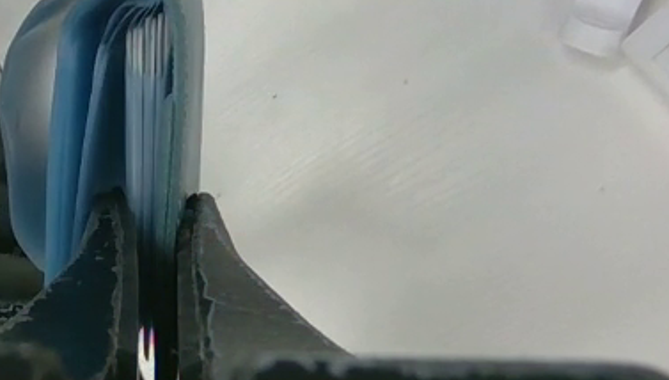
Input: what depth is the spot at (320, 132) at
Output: 45.3 centimetres
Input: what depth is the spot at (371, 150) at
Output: 44.6 centimetres
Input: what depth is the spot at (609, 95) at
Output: 43.1 centimetres
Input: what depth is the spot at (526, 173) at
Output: 43.3 centimetres
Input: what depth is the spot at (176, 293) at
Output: 9.3 centimetres
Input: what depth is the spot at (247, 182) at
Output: 45.5 centimetres
